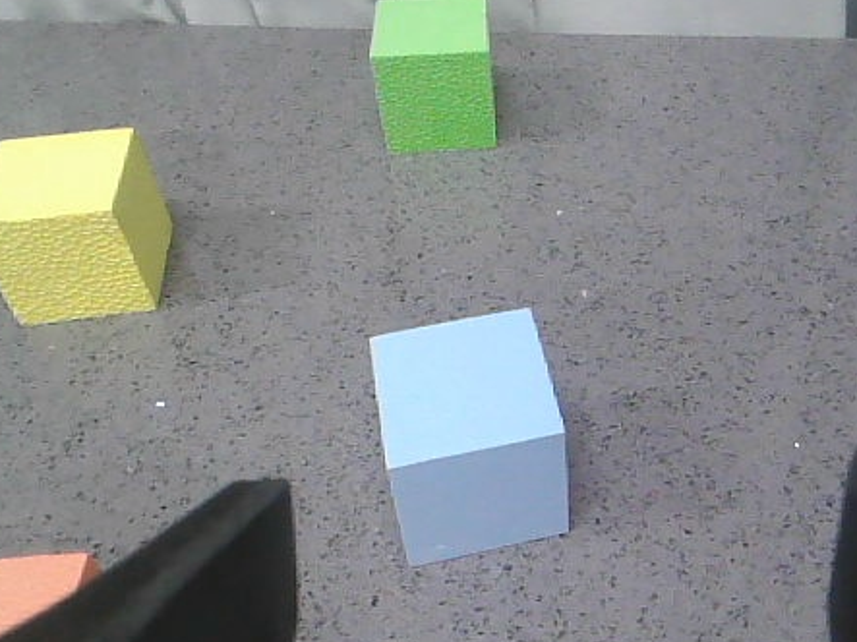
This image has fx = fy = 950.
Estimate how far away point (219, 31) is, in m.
0.633
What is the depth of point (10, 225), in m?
0.399
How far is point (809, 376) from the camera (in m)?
0.408
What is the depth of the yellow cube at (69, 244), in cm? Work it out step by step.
Real size ≈ 8.4 cm
Edges: (57, 136), (78, 319)
Size in the image = √((78 - 57)² + (319 - 136)²) = 184 px
Distance from the camera = focal length × real size / size in the image = 950 × 8.4 / 184 = 43.4 cm
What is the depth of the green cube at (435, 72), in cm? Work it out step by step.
Real size ≈ 5.9 cm
Edges: (375, 77), (489, 69)
Size in the image = √((489 - 375)² + (77 - 69)²) = 114 px
Distance from the camera = focal length × real size / size in the image = 950 × 5.9 / 114 = 49.2 cm
